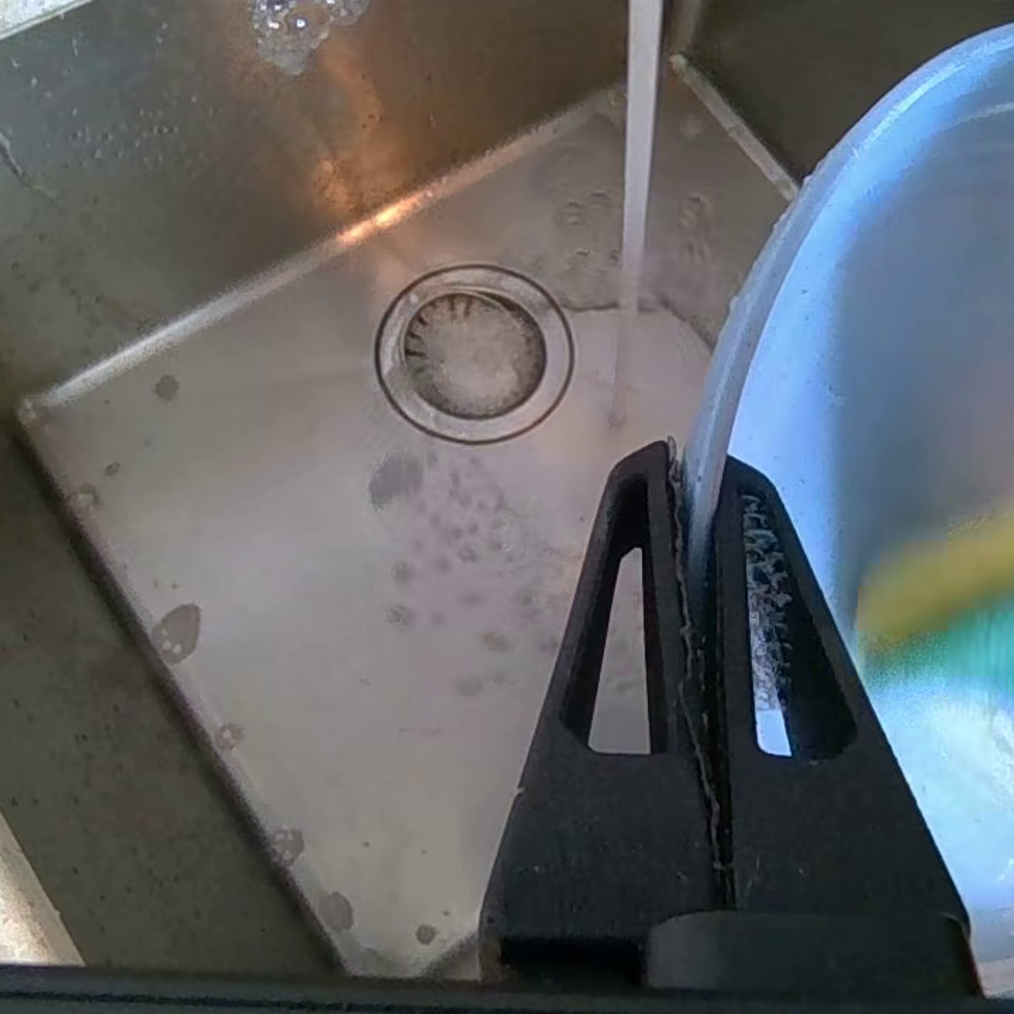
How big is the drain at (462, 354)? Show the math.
Real size ~ 11.6 cm
Edge pixels: (376, 354), (572, 354)
Size in the image = 572 - 376 = 196 px
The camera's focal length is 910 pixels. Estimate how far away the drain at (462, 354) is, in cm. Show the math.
Depth = focal length * real size / size in the image = 910 * 11.6 / 196 = 53.9 cm
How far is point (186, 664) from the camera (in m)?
0.477
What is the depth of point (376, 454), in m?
0.523
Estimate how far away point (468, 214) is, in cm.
57.2
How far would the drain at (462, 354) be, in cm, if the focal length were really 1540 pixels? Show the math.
Depth = focal length * real size / size in the image = 1540 * 11.6 / 196 = 91.1 cm
